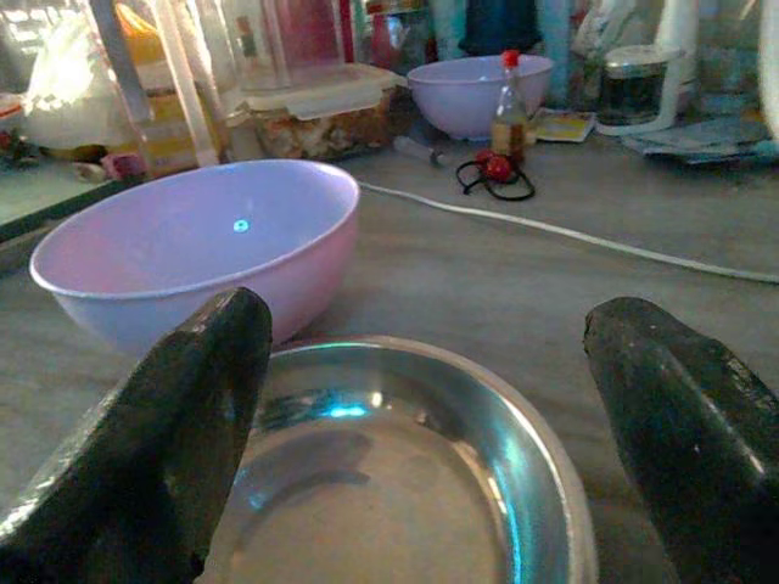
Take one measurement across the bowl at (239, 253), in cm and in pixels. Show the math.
Physical size ≈ 12.9 cm
Endpoints: (32, 272), (353, 244)
Size in the image = √((353 − 32)² + (272 − 244)²) = 322 px
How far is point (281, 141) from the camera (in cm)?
47.2
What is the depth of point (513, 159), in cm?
40.9
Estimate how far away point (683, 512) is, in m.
0.07
